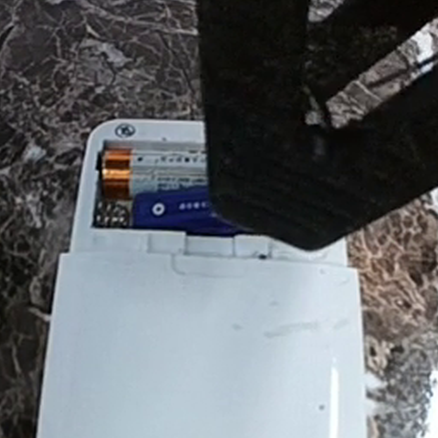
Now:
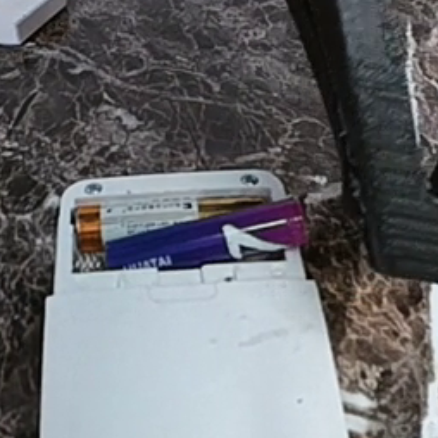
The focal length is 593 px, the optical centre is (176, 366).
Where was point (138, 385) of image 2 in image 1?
[132, 379]
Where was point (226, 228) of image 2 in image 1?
moved
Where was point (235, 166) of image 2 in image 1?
hidden
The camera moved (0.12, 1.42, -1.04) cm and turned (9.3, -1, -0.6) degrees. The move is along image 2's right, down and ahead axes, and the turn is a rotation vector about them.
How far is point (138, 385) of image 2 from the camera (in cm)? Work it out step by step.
Same point in image 1: (132, 379)
Lens distortion: small
With the camera's turn undone = (132, 379) rotated by (-9.3, 1, 0.6) degrees = (141, 476)
Disparity in y = 476 − 385 = 91 px
Pixels from centre = 476 − 366 = 110 px
Depth = (focal length × move down − pixels from centre × move ahead) ÷ disparity = (593 × 1.42 − 110 × (-1.04)) ÷ 91 = (842.06 − (-114.4)) ÷ 91 = 956.46 ÷ 91 = 10.5 cm
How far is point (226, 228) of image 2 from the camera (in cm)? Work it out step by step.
Same point in image 1: it moved, so can't triangulate
Depth by eye ≈ 11.7 cm
